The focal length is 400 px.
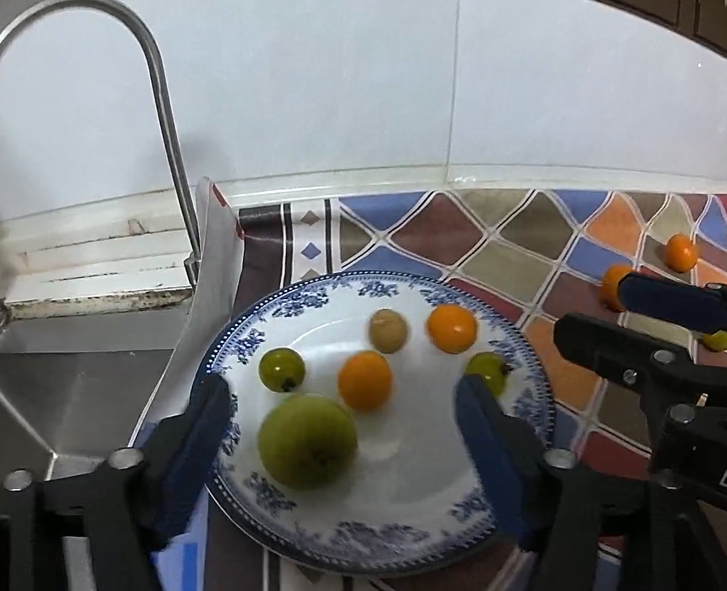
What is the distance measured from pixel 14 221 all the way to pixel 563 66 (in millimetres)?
605

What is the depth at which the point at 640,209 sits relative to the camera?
390 millimetres

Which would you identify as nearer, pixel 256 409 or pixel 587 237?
pixel 256 409

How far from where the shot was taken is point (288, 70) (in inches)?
11.43

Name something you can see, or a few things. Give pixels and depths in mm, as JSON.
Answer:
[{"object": "sink", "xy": [21, 401], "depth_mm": 244}]

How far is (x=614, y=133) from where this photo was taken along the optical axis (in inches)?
14.43

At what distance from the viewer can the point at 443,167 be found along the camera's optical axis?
37.2 cm

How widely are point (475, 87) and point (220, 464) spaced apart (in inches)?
14.01

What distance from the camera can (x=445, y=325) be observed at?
0.26 m

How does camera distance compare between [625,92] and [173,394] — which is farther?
[625,92]

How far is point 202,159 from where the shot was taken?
327mm

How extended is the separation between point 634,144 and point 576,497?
1.557 ft

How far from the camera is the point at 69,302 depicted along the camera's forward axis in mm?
317

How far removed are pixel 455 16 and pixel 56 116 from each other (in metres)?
0.37

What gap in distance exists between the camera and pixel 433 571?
16.3cm

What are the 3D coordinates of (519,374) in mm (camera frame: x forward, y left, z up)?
(246, -102, -52)

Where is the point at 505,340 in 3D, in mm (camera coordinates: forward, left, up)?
(267, -99, -31)
